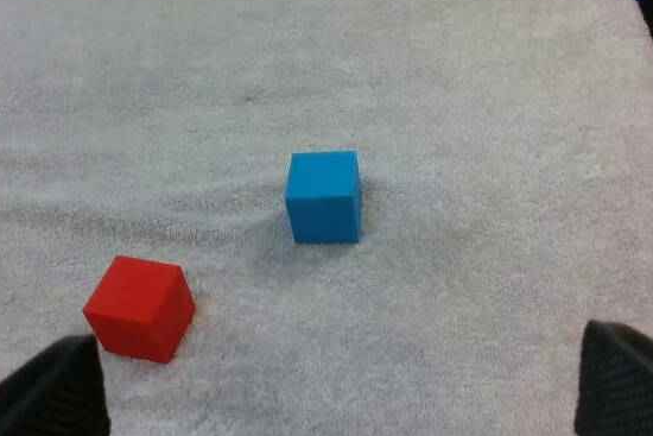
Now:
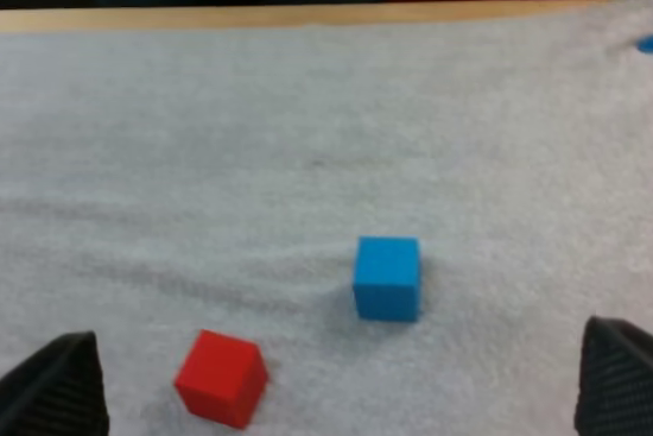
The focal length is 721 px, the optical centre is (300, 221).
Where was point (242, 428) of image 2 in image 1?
[167, 362]
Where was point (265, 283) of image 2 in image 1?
[191, 215]
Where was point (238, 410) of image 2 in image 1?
[158, 337]
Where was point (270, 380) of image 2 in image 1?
[197, 312]
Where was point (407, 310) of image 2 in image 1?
[347, 230]
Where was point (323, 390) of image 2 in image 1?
[256, 316]
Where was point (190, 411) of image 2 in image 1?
[104, 344]
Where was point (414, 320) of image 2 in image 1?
[355, 240]
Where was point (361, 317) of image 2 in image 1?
[298, 242]
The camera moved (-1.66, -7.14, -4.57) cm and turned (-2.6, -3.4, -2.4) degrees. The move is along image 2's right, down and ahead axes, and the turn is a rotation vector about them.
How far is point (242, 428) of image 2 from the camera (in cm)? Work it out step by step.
Match in image 1: (167, 362)
Lens distortion: small
With the camera's turn undone = (167, 362) rotated by (2.6, 3.4, 2.4) degrees = (207, 322)
Parallax in y = 322 − 428 = -106 px
Pixels from centre = 322 − 221 = 101 px
Depth = (focal length × move down − pixels from centre × move ahead) / parallax = (721 × (-7.14) − 101 × (-4.57)) / (-106) = (-5147.94 − (-461.57)) / (-106) = -4686.37 / (-106) = 44.2 cm
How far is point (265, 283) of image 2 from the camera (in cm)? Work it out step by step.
Match in image 1: (191, 215)
Lens distortion: small
With the camera's turn undone = (191, 215) rotated by (2.6, 3.4, 2.4) degrees = (235, 179)
Parallax in y = 179 − 283 = -104 px
Pixels from centre = 179 − 221 = -42 px
Depth = (focal length × move down − pixels from centre × move ahead) / parallax = (721 × (-7.14) − (-42) × (-4.57)) / (-104) = (-5147.94 − 191.94) / (-104) = -5339.88 / (-104) = 51.3 cm
